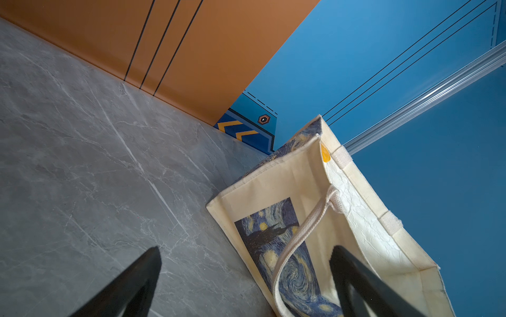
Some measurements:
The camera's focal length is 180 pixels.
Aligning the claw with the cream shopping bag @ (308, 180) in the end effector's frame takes 9 centimetres right and 7 centimetres down.
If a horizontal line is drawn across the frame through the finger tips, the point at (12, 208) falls above it.
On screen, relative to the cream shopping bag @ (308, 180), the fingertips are lower.
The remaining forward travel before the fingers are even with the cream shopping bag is 16 centimetres.
